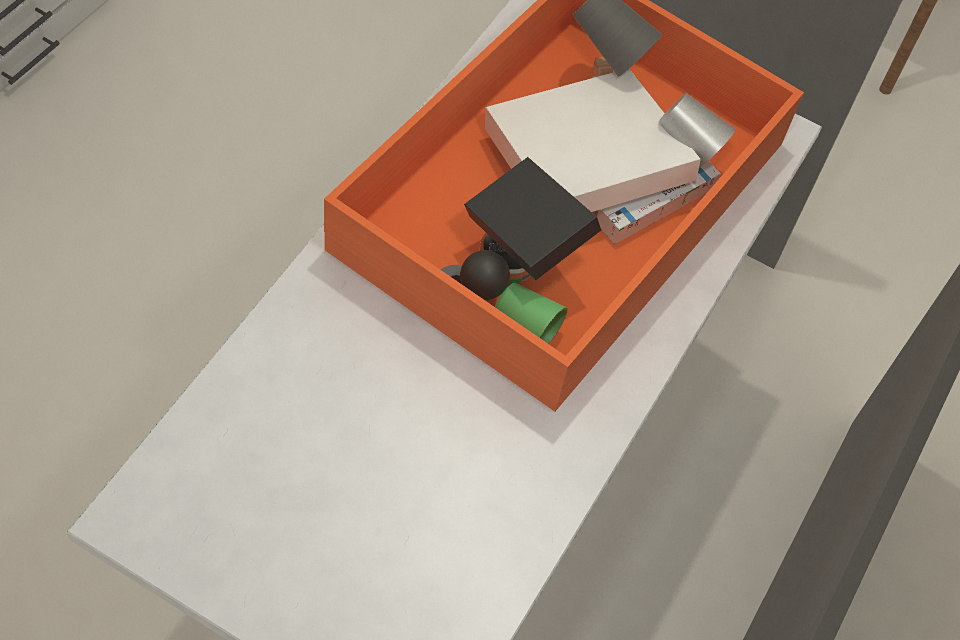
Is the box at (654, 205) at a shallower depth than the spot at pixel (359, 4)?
Yep.
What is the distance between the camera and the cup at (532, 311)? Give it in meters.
Close to 1.8m.
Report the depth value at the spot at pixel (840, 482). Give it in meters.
It's 2.2m away.
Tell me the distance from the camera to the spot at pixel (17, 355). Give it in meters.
It's about 2.6m away.
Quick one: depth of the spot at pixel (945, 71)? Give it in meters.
Estimated at 3.2m.
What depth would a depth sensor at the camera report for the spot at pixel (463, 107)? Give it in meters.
About 2.1m.
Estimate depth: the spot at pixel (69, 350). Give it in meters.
Roughly 2.6m.
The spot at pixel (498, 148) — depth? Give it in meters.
About 2.0m from the camera.
